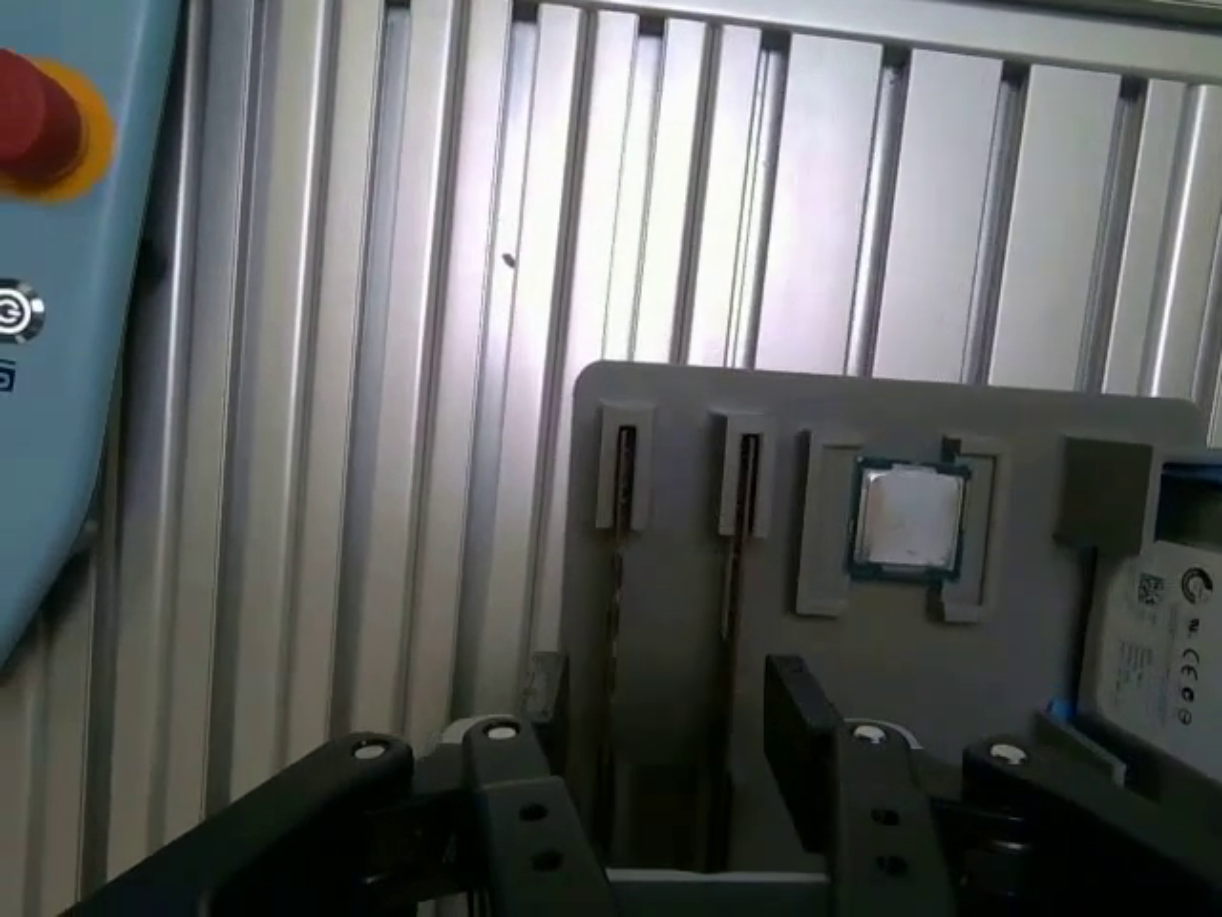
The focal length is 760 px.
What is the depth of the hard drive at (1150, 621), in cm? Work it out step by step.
Actual size ≈ 5.9 cm
Edges: (1150, 543), (1150, 747)
Size in the image = 747 − 543 = 204 px
Depth = focal length × actual size ÷ size in the image = 760 × 5.9 ÷ 204 = 22.0 cm
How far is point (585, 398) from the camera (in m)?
0.238
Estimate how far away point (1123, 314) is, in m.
0.248
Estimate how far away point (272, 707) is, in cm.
25.1
